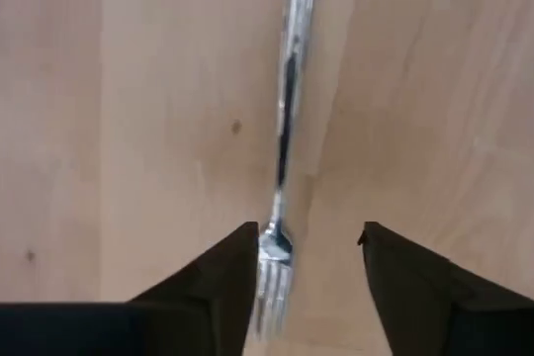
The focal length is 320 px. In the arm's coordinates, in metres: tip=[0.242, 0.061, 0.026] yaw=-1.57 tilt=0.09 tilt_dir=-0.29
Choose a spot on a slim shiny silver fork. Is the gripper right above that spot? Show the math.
Slim shiny silver fork: at (281, 188)
Spot straight below the gripper: (307, 202)
Error right in the image ≈ -0.012 m
Error up in the image ≈ 0.007 m
Image right, in the arm's axes = (cos(yaw), sin(yaw)) = (cos(-1.57), sin(-1.57)) = (0.001, -1.000)
Image up, in the arm's axes = (-sin(yaw), cos(yaw)) = (1.000, 0.001)
Move = error right × image right + error up × image up = -0.012 × (0.001, -1.000) + 0.007 × (1.000, 0.001) = (0.007, 0.012) m
Goal = tip + move = (0.242, 0.061) + (0.007, 0.012) = (0.249, 0.073) m
Length of the move = √(0.007² + 0.012²) = 0.014 m
Lined up (within 0.02 m)? 0.014 < 0.02, so yes
